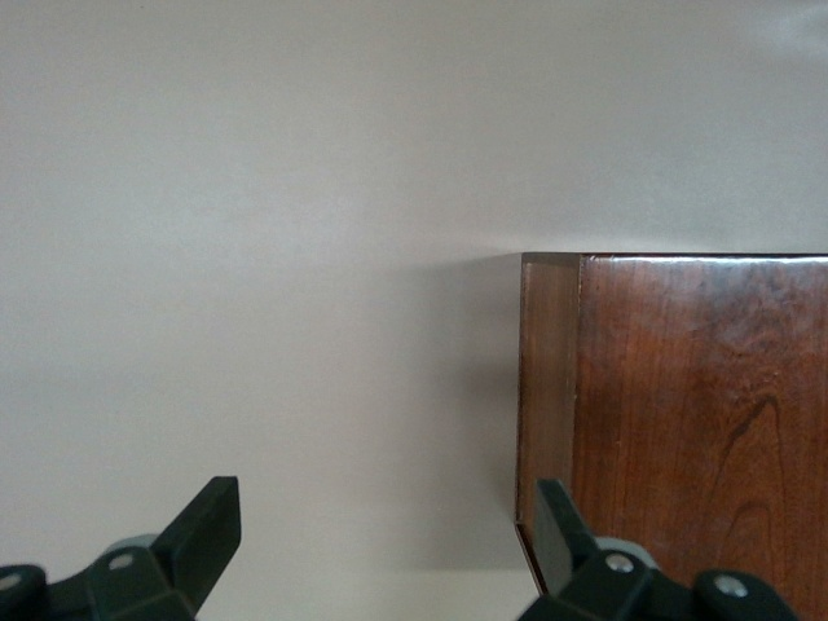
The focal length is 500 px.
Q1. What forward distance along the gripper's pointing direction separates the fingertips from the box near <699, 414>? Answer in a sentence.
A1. Projected onto the approach axis, the distance from the fingertips to the box near <699, 414> comes to 23.4 centimeters.

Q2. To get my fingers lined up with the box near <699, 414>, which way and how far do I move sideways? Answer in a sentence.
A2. Laterally, the box near <699, 414> lies away from the gripper tips by 23.6 centimeters to the right.

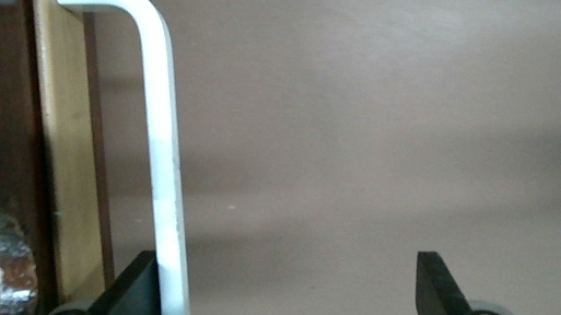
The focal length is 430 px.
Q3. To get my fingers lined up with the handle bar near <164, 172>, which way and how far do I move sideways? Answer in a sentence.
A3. Laterally, the handle bar near <164, 172> lies away from the gripper tips by 3.8 centimeters to the left.

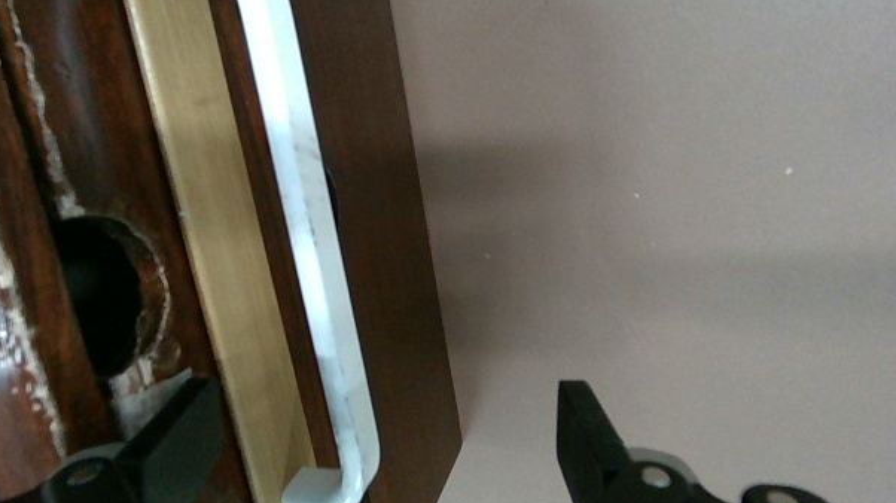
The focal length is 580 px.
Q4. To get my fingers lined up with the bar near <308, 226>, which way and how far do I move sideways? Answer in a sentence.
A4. Laterally, the bar near <308, 226> lies away from the gripper tips by 1.9 centimeters to the left.

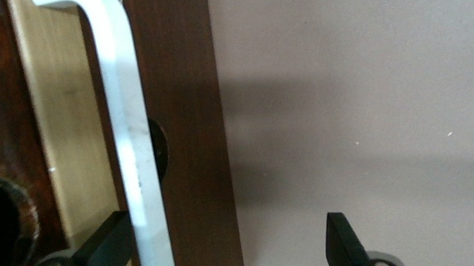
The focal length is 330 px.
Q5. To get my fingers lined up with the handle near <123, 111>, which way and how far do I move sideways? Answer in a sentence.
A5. Laterally, the handle near <123, 111> lies away from the gripper tips by 3.6 centimeters to the left.

